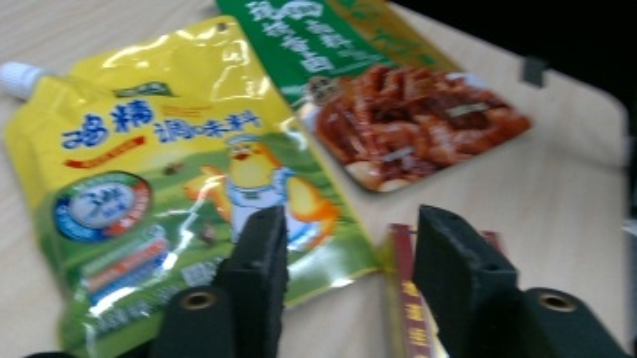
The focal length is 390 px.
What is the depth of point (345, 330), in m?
0.179
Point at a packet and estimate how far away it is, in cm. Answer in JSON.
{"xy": [158, 139], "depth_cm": 19.9}
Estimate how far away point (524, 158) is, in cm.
27.2
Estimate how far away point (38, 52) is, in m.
0.252
